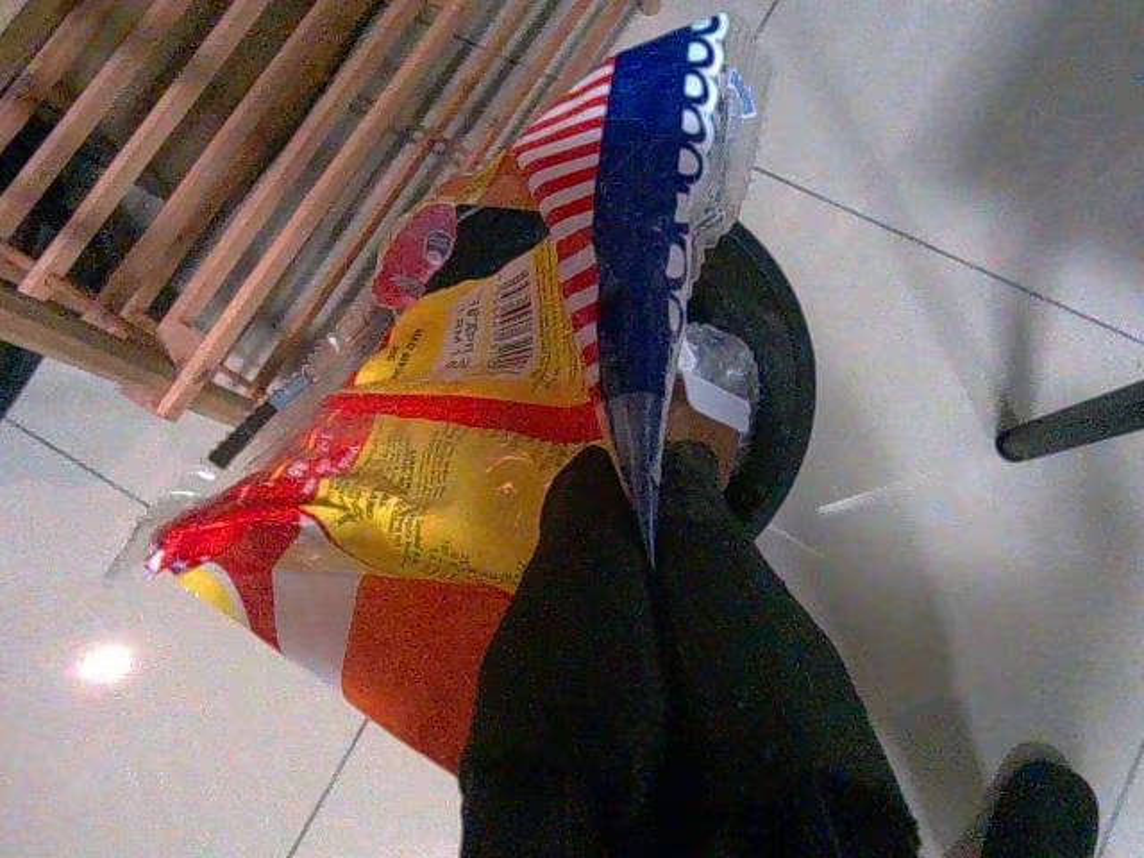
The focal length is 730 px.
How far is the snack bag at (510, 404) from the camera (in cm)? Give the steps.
Physical size ≈ 12.4 cm
Edges: (305, 665), (757, 93)
Size in the image = sqrt((757 - 305)^2 + (665 - 93)^2) = 729 px
Depth = focal length * physical size / size in the image = 730 * 12.4 / 729 = 12.4 cm
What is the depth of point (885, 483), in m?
0.626
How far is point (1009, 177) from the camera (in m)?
0.658
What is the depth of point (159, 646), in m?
0.622
